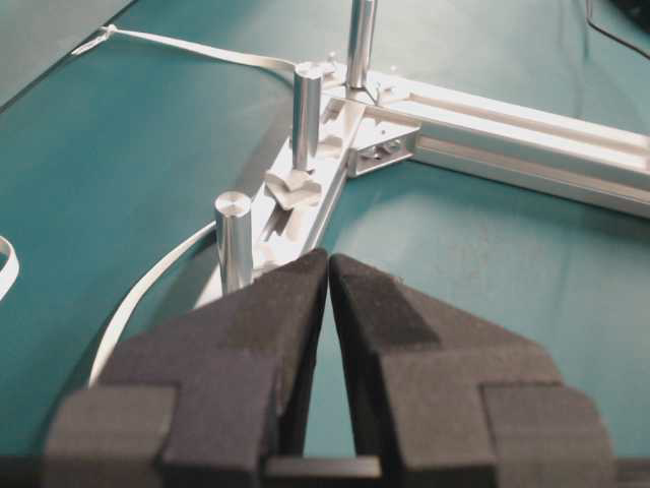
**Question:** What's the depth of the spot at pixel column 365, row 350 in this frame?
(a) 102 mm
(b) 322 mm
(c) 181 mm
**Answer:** a

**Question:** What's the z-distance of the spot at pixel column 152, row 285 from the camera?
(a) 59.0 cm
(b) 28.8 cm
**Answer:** b

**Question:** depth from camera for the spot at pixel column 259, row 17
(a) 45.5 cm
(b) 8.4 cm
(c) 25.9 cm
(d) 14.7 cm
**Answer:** a

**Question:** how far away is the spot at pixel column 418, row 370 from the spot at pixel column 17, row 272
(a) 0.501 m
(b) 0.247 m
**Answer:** b

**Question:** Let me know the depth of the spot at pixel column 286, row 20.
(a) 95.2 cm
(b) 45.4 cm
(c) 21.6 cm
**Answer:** b

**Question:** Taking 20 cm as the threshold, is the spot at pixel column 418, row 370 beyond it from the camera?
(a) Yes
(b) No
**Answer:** b

